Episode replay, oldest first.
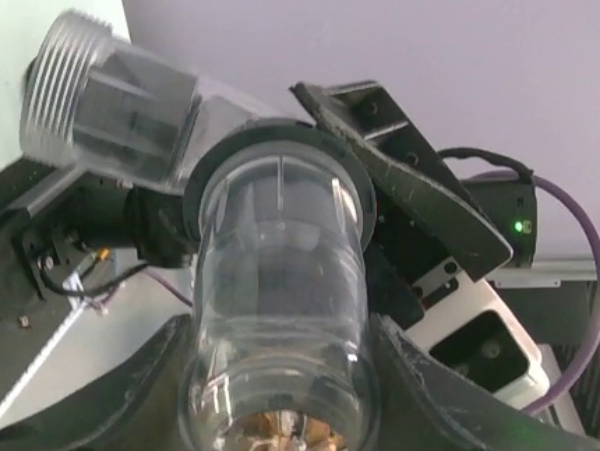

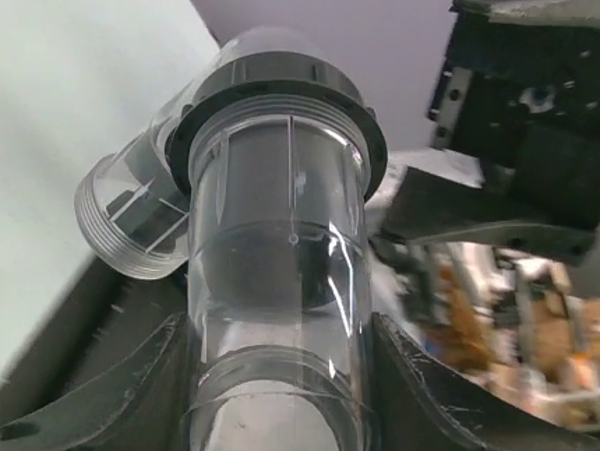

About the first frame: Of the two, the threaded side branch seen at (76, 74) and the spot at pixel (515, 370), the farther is the spot at pixel (515, 370).
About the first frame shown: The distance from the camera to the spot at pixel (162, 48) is 76.6 cm.
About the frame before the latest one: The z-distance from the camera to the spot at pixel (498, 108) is 75.1 cm.
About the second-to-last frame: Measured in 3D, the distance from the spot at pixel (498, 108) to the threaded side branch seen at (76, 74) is 67.0 cm.
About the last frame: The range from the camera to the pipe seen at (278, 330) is 12.0 cm.
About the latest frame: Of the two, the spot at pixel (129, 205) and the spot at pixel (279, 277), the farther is the spot at pixel (129, 205).
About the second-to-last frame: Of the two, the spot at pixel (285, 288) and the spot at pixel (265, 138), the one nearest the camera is the spot at pixel (285, 288).
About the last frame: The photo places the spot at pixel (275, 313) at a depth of 12.3 cm.
